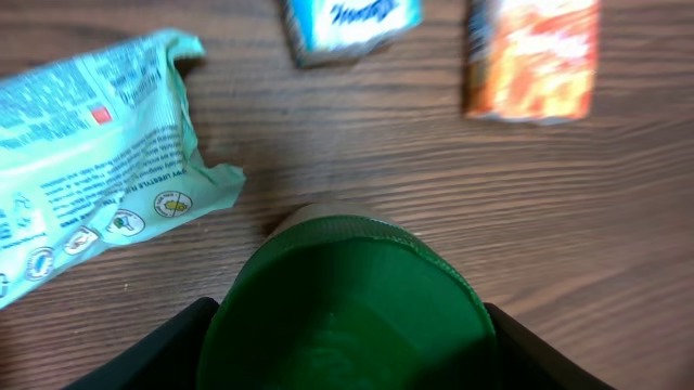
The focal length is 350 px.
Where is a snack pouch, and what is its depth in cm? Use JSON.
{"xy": [106, 179], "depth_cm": 12.9}
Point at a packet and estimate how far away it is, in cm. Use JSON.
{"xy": [534, 36], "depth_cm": 15.9}
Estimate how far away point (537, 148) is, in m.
0.199
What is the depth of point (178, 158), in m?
0.122
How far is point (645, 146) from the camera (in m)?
0.217
